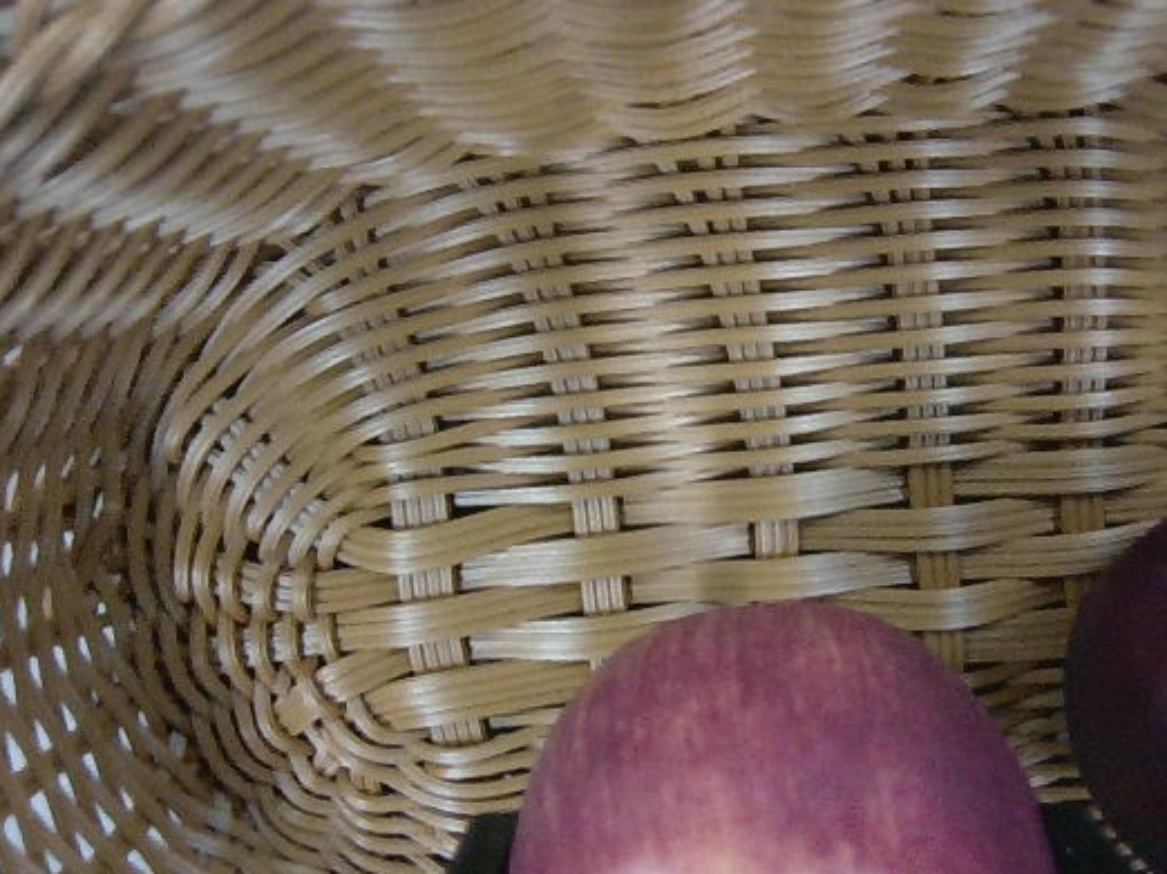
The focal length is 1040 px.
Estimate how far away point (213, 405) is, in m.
0.192
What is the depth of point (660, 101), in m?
0.177
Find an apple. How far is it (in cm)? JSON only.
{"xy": [783, 814], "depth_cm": 12.4}
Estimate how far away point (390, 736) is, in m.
0.209
